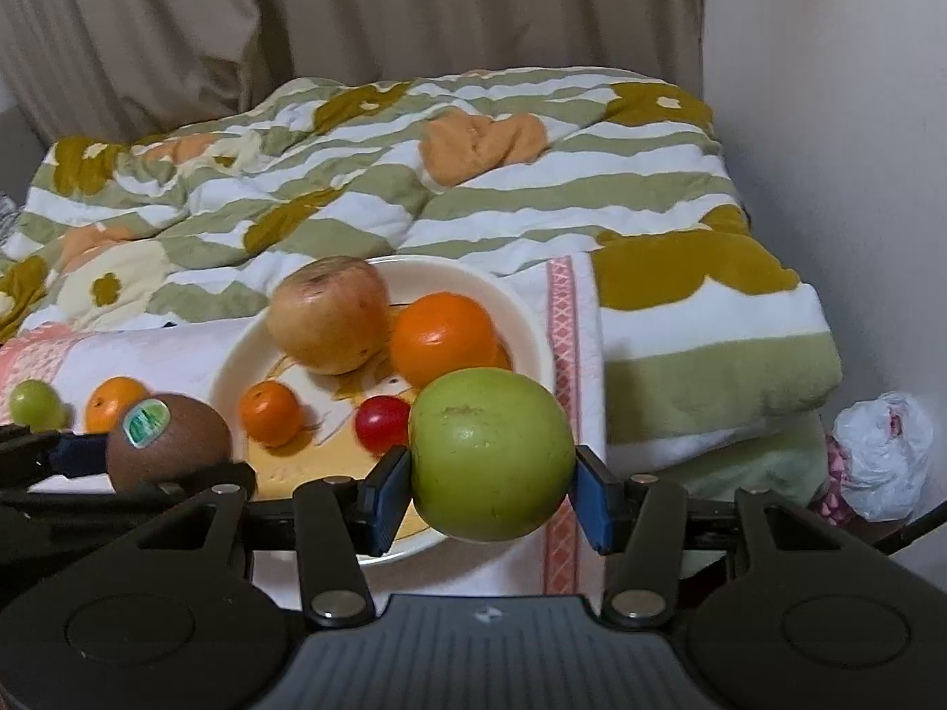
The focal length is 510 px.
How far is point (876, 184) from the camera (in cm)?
50.1
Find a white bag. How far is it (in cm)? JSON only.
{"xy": [888, 434], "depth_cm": 46.3}
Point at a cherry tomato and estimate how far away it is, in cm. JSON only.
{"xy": [382, 415], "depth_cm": 24.7}
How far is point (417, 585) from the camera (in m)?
0.214
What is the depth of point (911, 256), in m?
0.449
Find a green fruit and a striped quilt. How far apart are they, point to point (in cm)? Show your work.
Green fruit: at (492, 444), depth ~ 11.6 cm
Striped quilt: at (500, 171), depth ~ 80.0 cm
Difference across the image ~ 29.0 cm
Depth difference = 80.0 - 11.6 = 68.4 cm
Straight-line distance = sqrt(difference across the image**2 + depth difference**2) = sqrt(29.0**2 + 68.4**2) = 74.3 cm
